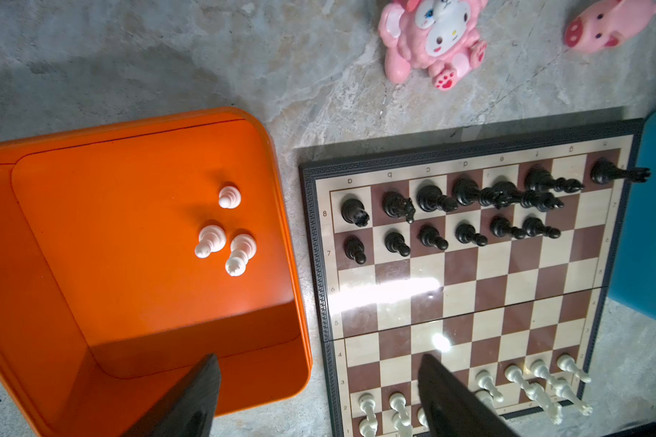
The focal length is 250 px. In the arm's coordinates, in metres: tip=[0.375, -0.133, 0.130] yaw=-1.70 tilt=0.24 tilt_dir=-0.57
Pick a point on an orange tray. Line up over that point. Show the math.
Orange tray: at (125, 226)
Where the gripper would land: (300, 251)
Error right in the image ≈ -0.130 m
Error up in the image ≈ 0.025 m
Image right, in the arm's axes = (cos(yaw), sin(yaw)) = (cos(-1.70), sin(-1.70)) = (-0.129, -0.992)
Image up, in the arm's axes = (-sin(yaw), cos(yaw)) = (0.992, -0.129)
Move = error right × image right + error up × image up = -0.130 × (-0.129, -0.992) + 0.025 × (0.992, -0.129) = (0.042, 0.126) m
Target = tip + move = (0.375, -0.133) + (0.042, 0.126) = (0.417, -0.007) m
Length of the move = √(0.042² + 0.126²) = 0.133 m
Lined up to begin with (within 0.02 m)? 0.133 ≥ 0.02, so no
